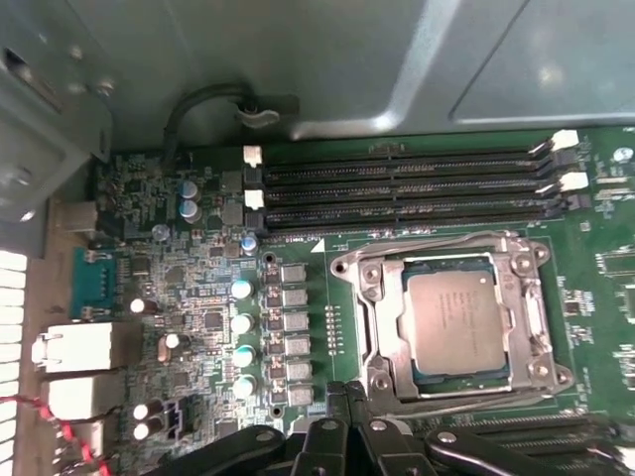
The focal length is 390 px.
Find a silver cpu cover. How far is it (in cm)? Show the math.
Position in the image: (461, 321)
Endpoints: (360, 335), (545, 312)
Size in the image = √((545 - 360)² + (335 - 312)²) = 186 px
True size ≈ 8.3 cm
Distance from the camera = focal length × true size / size in the image = 390 × 8.3 / 186 = 17.4 cm
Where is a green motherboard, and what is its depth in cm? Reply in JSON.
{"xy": [186, 270], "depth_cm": 17.9}
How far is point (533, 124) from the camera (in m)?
0.193
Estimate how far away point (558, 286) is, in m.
0.181
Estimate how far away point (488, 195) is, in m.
0.185
